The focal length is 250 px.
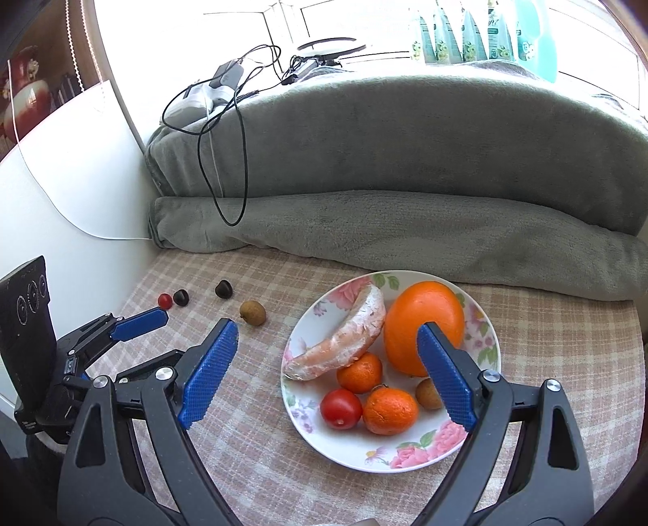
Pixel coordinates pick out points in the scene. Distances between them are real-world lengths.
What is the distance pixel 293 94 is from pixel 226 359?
25.1 centimetres

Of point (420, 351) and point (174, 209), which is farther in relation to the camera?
point (174, 209)

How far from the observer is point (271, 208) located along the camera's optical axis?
1.009 ft

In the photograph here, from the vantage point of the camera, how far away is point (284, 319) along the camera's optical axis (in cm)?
26.8

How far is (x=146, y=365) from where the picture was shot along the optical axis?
0.374 feet

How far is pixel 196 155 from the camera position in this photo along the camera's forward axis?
0.34 m

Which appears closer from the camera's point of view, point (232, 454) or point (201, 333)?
point (232, 454)

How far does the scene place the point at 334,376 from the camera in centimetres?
19.8

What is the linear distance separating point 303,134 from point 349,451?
0.983 feet

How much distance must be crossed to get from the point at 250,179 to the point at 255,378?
0.842ft

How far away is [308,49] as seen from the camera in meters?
0.61

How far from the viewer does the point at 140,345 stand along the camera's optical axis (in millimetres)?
279

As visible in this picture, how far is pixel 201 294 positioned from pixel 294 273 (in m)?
0.14

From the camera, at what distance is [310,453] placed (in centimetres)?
16.0

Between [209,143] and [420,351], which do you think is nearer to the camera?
[420,351]

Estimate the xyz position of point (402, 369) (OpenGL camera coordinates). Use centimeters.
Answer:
(5.7, -8.4, -16.4)

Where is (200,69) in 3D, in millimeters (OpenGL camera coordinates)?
(-315, 468, -438)

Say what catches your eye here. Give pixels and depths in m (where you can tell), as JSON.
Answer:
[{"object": "floral plate", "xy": [405, 461], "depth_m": 0.119}, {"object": "white wall", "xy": [81, 194]}, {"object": "kiwi", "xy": [427, 393], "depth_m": 0.153}, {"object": "tomato", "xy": [341, 409], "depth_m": 0.150}, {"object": "peeled citrus segment", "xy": [344, 336], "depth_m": 0.173}]
